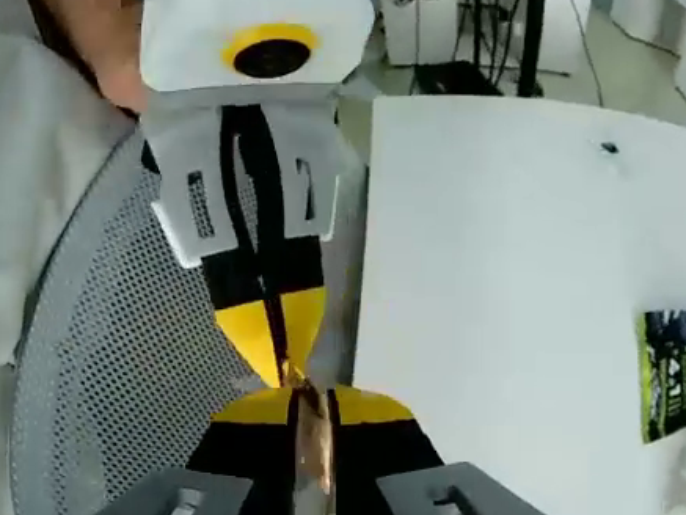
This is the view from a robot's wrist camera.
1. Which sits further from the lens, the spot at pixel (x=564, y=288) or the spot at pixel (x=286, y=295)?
The more distant is the spot at pixel (x=564, y=288).
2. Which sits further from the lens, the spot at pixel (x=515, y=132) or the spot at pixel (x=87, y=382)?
The more distant is the spot at pixel (x=515, y=132).
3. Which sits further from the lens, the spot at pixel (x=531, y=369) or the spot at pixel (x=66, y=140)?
The more distant is the spot at pixel (x=531, y=369).
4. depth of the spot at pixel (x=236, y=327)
12.4 centimeters, roughly.
